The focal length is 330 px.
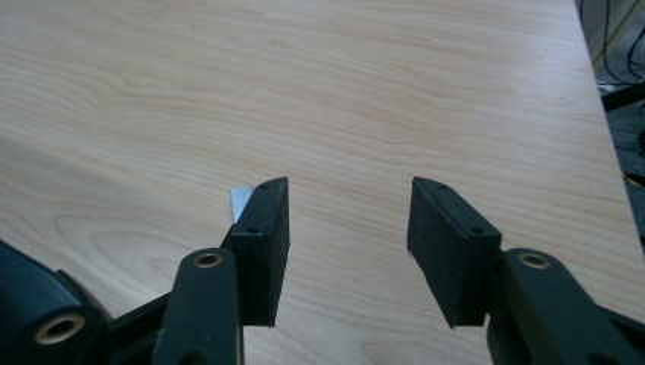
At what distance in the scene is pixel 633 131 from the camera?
1.02 m

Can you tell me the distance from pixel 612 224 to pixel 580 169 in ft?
0.13

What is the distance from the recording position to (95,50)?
302 mm

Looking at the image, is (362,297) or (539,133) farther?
(539,133)

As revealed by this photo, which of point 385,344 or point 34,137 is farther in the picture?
point 34,137

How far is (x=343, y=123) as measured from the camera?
0.765 feet

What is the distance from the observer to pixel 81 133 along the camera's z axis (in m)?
0.23

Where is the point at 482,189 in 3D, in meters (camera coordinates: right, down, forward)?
(0.095, 0.004, 0.194)

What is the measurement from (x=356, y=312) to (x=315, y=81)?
0.610ft

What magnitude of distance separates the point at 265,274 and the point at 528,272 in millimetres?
53

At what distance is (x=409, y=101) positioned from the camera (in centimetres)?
25.1

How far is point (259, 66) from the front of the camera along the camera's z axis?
0.28 m

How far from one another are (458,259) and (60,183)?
227mm

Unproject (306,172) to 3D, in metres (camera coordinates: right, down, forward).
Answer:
(-0.010, -0.006, 0.203)

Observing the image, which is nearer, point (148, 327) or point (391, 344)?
point (148, 327)

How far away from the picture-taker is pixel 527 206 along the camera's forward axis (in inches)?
7.34

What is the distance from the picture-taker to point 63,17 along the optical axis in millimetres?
348
